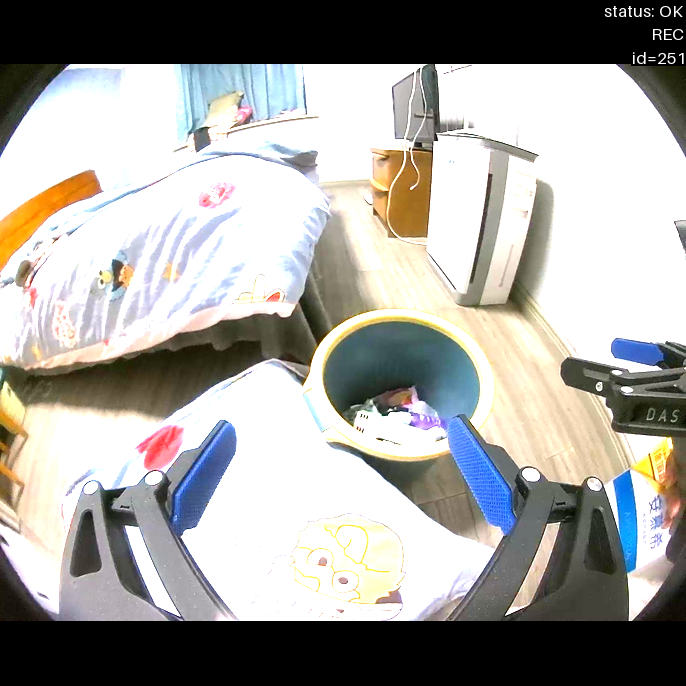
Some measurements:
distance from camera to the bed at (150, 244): 40.8 centimetres
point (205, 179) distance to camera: 40.8 centimetres
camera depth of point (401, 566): 20.1 centimetres
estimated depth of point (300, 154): 50.5 centimetres
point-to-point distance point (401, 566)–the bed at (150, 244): 67.2 centimetres
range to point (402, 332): 45.9 centimetres
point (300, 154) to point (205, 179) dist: 23.6 centimetres
